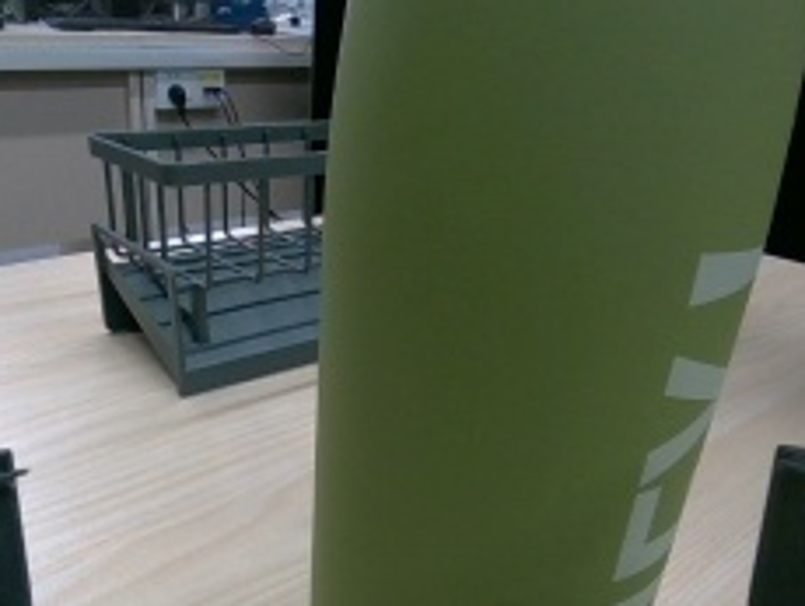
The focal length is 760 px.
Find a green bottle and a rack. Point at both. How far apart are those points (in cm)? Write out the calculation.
Green bottle: at (558, 131), depth ~ 9.2 cm
Rack: at (197, 310), depth ~ 35.8 cm
Difference in the image plane ~ 9.1 cm
Depth difference = 35.8 - 9.2 = 26.6 cm
Straight-line distance = sqrt(difference in the image plane**2 + depth difference**2) = sqrt(9.1**2 + 26.6**2) = 28.1 cm
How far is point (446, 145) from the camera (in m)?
0.097
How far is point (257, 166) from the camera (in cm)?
32.4
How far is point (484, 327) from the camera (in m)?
0.104
